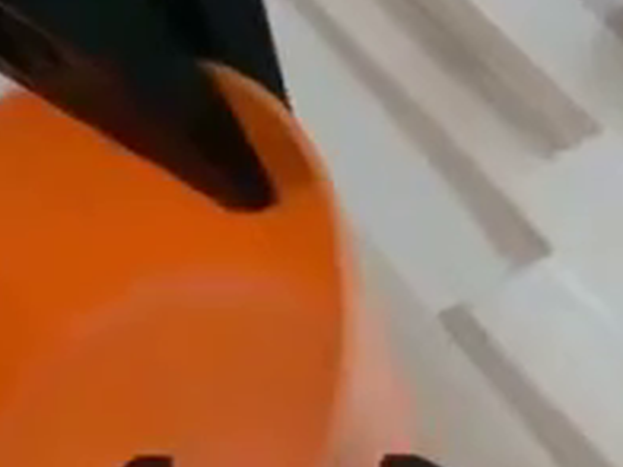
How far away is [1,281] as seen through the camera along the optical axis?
180 millimetres

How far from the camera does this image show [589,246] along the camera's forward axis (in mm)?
311

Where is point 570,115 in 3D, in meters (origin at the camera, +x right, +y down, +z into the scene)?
(0.080, -0.036, 0.340)

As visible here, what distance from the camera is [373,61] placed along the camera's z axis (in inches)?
13.60

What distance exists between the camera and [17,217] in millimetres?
178

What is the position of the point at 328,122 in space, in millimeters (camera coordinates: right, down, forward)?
(4, -34, 329)

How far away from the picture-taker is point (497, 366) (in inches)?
11.23

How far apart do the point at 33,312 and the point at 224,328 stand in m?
0.038

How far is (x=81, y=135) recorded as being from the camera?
171mm

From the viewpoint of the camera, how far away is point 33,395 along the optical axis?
181 millimetres

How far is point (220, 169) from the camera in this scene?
0.150m

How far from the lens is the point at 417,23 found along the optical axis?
35.8 cm

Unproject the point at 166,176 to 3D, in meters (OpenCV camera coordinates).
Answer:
(-0.024, -0.009, 0.170)

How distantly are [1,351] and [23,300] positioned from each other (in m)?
0.010

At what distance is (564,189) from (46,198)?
19.0 centimetres

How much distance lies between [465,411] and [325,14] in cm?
14.9
